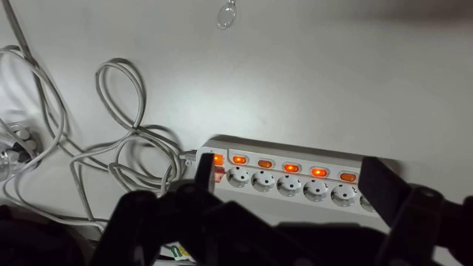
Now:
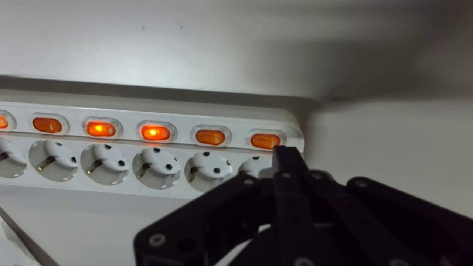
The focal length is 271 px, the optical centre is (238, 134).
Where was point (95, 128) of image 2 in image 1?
[288, 167]
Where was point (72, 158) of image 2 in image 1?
[266, 180]
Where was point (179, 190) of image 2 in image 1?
[324, 203]
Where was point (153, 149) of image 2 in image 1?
[311, 180]
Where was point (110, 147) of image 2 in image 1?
[288, 176]
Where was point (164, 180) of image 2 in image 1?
[315, 197]
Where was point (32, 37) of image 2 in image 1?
[259, 121]
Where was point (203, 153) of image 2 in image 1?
[339, 185]
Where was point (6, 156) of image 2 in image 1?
[232, 176]
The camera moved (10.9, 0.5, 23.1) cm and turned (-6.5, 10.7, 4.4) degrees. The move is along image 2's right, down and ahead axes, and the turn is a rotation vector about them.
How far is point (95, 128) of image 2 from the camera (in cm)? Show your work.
In image 1: (288, 167)
Lens distortion: small
With the camera's turn undone = (288, 167) rotated by (6.5, -10.7, -4.4) degrees = (238, 134)
Parallax in x = 238 − 95 = 143 px
Pixels from centre = 238 − 238 = 0 px
Depth = (focal length × move right − pixels from centre × move ahead) ÷ parallax = (271 × 10.9 − 0 × 23.1) ÷ 143 = (2953.9 − 0) ÷ 143 = 2953.9 ÷ 143 = 20.7 cm
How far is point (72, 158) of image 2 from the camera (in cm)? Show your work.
In image 1: (266, 180)
Lens distortion: small
With the camera's turn undone = (266, 180) rotated by (6.5, -10.7, -4.4) degrees = (217, 148)
Parallax in x = 217 − 72 = 145 px
Pixels from centre = 217 − 238 = -21 px
Depth = (focal length × move right − pixels from centre × move ahead) ÷ parallax = (271 × 10.9 − (-21) × 23.1) ÷ 145 = (2953.9 − (-485.1)) ÷ 145 = 3439 ÷ 145 = 23.7 cm
